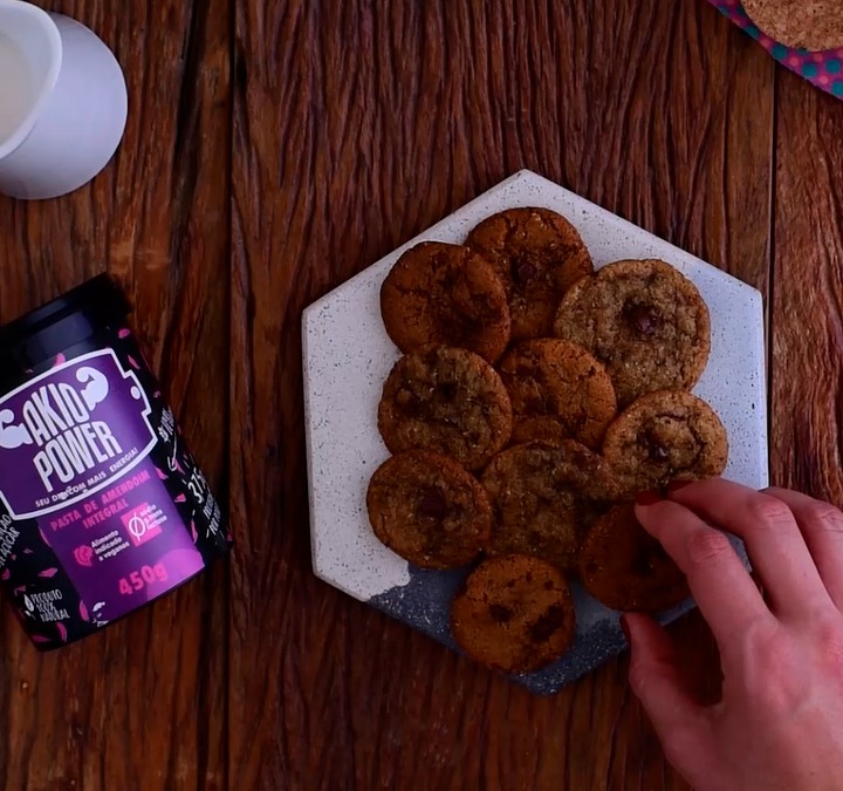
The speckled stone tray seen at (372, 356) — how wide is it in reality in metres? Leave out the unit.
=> 0.197
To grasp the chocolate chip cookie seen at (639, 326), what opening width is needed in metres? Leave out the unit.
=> 0.064
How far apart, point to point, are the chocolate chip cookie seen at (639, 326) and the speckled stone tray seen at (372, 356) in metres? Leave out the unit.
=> 0.115
